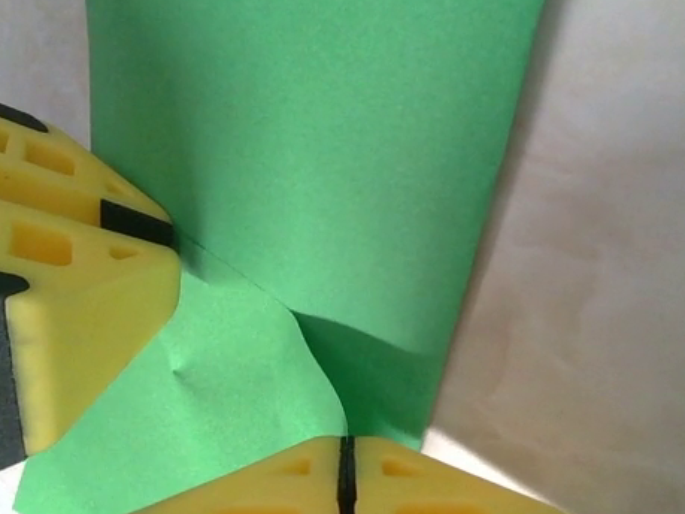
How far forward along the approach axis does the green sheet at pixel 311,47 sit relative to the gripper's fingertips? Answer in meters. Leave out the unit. 0.030
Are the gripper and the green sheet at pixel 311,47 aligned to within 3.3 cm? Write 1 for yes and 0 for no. 0
